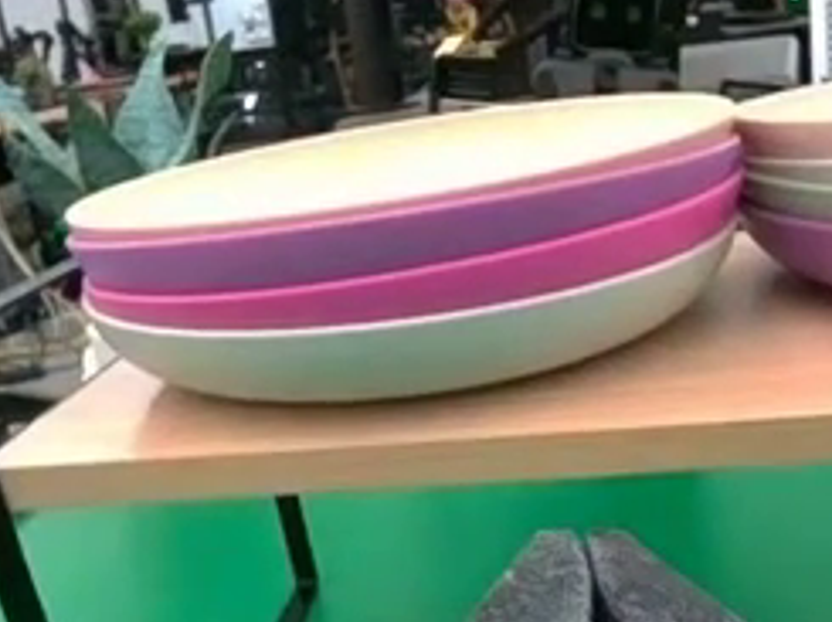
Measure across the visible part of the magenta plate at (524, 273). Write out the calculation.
Real span ≈ 15.8 cm
Opposite edges: (138, 322), (730, 219)
Span in the image = √((730 - 138)² + (322 - 219)²) = 601 px
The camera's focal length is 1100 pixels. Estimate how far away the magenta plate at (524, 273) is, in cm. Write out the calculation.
Distance from the camera = focal length × real span / span in the image = 1100 × 15.8 / 601 = 28.9 cm
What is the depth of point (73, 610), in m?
0.518
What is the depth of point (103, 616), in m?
0.508
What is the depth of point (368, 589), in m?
0.503
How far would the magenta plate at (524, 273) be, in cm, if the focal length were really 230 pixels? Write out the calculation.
Distance from the camera = focal length × real span / span in the image = 230 × 15.8 / 601 = 6.0 cm
